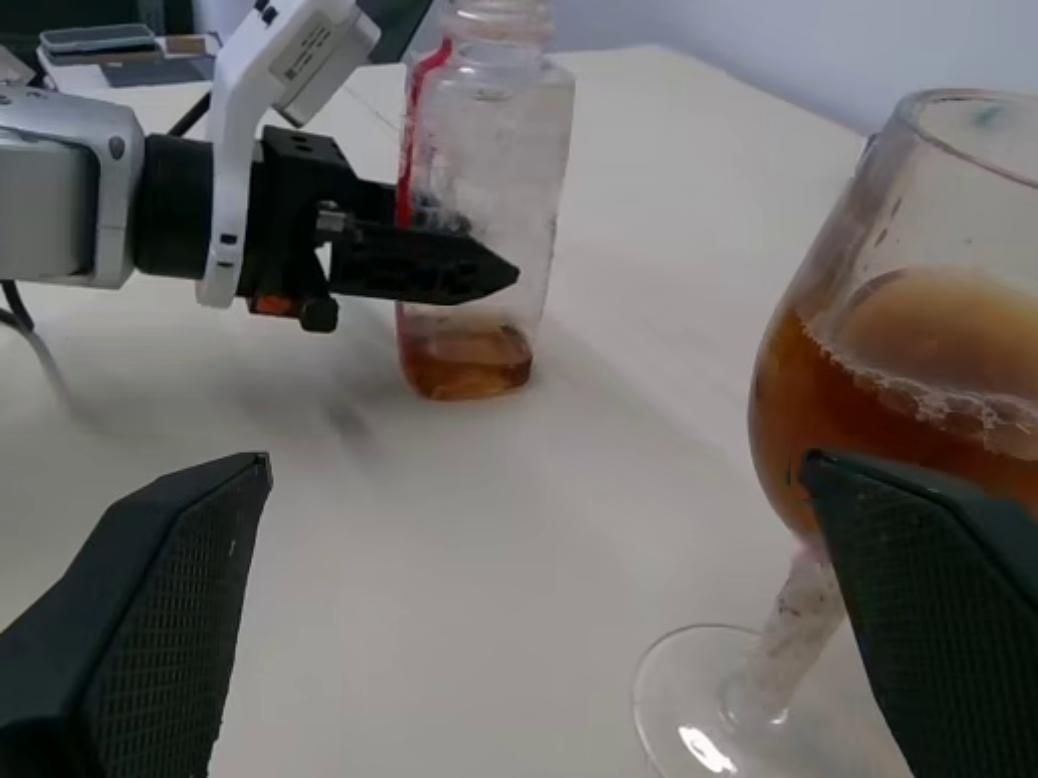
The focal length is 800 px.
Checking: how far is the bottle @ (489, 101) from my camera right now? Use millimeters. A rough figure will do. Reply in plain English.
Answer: That's 288 mm.
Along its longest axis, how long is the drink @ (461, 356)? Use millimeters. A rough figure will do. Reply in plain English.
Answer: Approximately 57 mm.
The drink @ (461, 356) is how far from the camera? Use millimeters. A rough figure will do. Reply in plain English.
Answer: Roughly 344 mm from the viewpoint.
